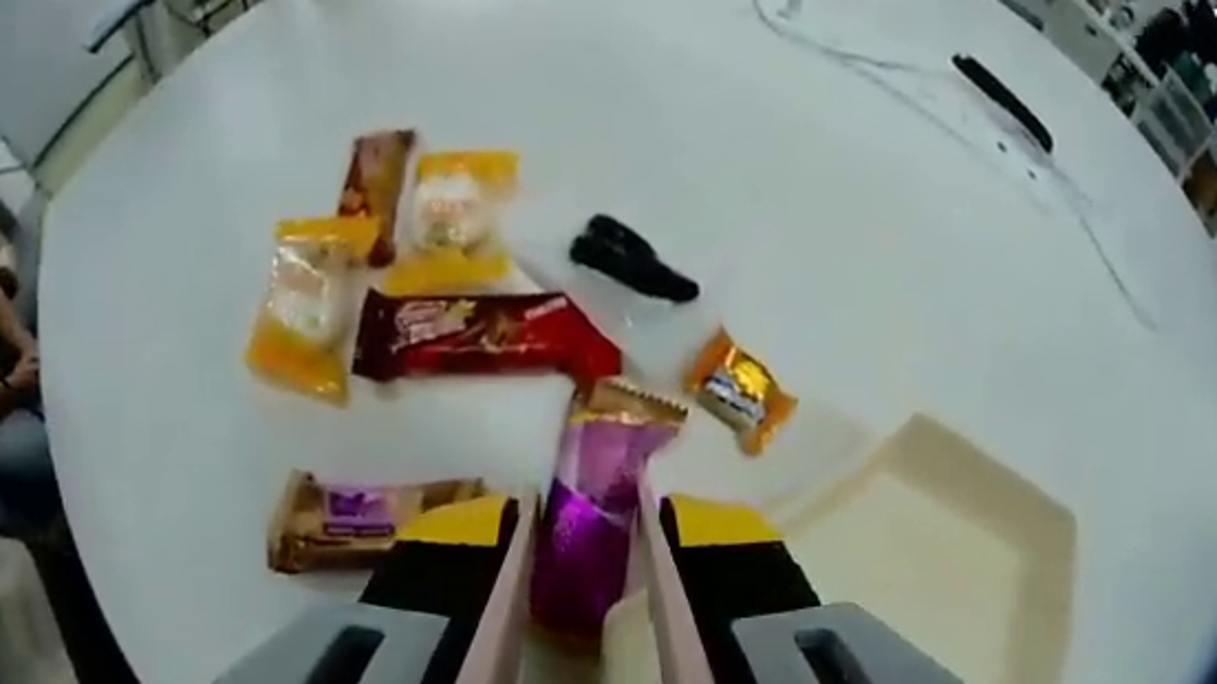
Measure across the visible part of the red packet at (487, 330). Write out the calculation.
True size: about 2.7 cm
Edge pixels: (486, 373), (489, 295)
Size in the image = sqrt((489 - 486)^2 + (373 - 295)^2) = 78 px
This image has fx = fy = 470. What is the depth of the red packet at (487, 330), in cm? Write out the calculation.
Distance = focal length * true size / size in the image = 470 * 2.7 / 78 = 16.3 cm
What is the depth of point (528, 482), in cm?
14.4
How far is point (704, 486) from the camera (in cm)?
14.3
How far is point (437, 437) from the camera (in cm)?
15.1
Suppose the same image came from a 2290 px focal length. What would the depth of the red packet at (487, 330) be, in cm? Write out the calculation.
Distance = focal length * true size / size in the image = 2290 * 2.7 / 78 = 79.3 cm
